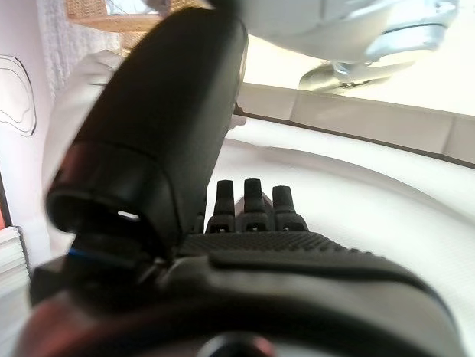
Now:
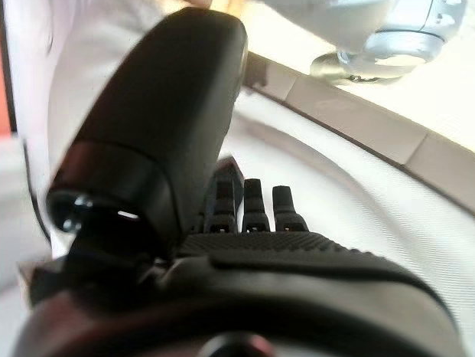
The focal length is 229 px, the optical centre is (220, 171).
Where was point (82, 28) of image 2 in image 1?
[71, 99]
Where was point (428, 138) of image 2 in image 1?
[459, 121]
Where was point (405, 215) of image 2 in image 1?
[471, 209]
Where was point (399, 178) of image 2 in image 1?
[448, 170]
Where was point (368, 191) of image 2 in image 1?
[423, 193]
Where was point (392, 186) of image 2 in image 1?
[444, 181]
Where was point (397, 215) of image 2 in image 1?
[464, 211]
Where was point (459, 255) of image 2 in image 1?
out of view
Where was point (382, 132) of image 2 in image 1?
[407, 128]
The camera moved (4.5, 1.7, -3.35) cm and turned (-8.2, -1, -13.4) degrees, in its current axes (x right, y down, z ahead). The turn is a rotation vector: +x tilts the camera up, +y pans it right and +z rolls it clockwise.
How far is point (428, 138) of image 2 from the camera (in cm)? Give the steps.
Same point in image 1: (459, 121)
Lens distortion: small
Without the rotation = (459, 121) rotated by (8.2, 1, 13.4) degrees = (483, 145)
Shift in x = 483 - 428 = 55 px
Pixels from centre = 483 - 220 = 263 px
Depth = (focal length * move right - pixels from centre * move ahead) / shift = (229 * 4.5 - 263 * (-3.35)) / 55 = (1030.5 - (-881.05)) / 55 = 1911.55 / 55 = 34.8 cm
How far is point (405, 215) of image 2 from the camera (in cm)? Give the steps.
Same point in image 1: (471, 209)
Lens distortion: too large to triangulate
Depth by eye ≈ 30.5 cm
